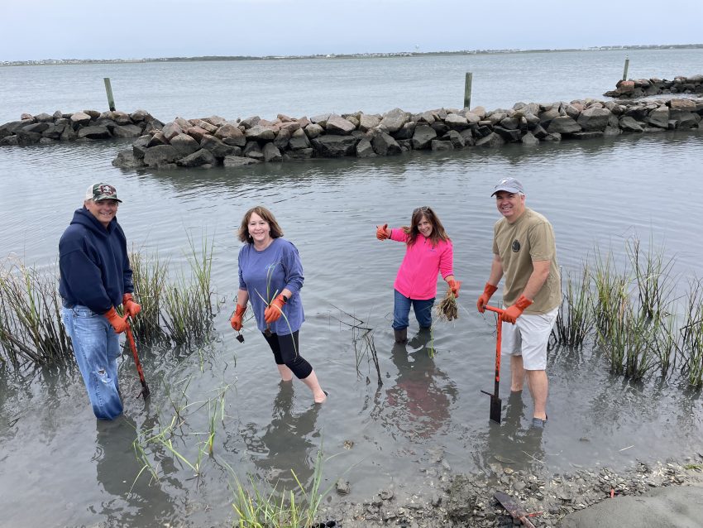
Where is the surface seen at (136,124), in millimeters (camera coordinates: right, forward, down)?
(-10968, 26438, -7122)

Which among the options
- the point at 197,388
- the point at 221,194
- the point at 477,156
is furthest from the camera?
the point at 477,156

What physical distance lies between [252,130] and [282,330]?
1490 cm

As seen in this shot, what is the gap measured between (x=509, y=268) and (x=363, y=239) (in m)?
5.73

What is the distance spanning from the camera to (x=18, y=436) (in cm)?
493

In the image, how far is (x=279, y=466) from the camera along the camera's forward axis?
14.6ft

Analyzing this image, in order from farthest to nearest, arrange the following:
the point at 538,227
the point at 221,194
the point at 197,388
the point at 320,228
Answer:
the point at 221,194 → the point at 320,228 → the point at 197,388 → the point at 538,227

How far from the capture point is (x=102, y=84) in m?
65.6

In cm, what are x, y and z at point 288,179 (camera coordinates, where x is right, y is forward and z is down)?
(-193, 1580, -259)

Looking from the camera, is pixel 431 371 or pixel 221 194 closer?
pixel 431 371

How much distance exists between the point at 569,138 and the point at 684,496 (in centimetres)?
1904

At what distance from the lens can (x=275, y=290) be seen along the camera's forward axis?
4793 millimetres

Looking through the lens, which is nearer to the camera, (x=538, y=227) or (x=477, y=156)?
(x=538, y=227)

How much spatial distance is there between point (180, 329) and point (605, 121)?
66.2 feet

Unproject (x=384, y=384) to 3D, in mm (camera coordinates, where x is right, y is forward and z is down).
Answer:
(356, 5645, 1313)

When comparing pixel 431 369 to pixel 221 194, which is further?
pixel 221 194

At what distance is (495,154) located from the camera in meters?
18.2

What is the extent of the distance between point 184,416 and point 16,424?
1.65 m

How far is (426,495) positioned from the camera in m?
4.03

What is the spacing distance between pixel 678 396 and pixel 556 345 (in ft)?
4.52

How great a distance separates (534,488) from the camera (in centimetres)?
403

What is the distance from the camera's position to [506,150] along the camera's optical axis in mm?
18859

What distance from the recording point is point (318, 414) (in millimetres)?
5152
